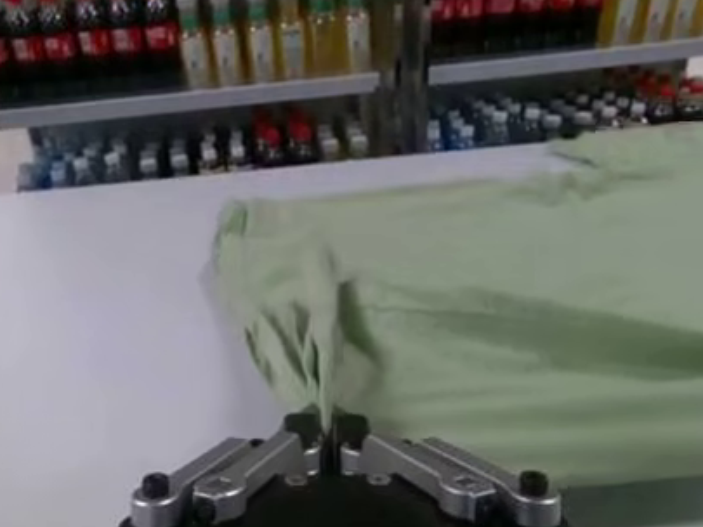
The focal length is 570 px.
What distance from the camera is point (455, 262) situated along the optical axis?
1.241 feet

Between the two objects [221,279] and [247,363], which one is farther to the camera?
[221,279]

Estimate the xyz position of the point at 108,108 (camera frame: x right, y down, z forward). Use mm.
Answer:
(-516, -329, 1170)

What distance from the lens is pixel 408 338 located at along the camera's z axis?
316mm

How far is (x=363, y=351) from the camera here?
0.308 metres

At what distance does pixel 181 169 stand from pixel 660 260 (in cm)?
109.9

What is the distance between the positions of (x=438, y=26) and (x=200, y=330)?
115.4cm

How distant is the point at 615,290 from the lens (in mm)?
368

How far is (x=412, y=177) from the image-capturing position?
0.533m

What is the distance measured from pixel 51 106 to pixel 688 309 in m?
1.199

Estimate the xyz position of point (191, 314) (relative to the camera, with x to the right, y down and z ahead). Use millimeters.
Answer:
(-97, 31, 338)

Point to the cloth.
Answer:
(308,330)

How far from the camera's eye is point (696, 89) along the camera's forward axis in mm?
1474

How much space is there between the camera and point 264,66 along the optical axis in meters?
1.248

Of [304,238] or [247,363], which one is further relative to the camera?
[304,238]

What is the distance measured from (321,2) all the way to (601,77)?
823 mm

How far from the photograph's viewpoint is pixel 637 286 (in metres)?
0.373

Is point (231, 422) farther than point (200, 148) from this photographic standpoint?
No
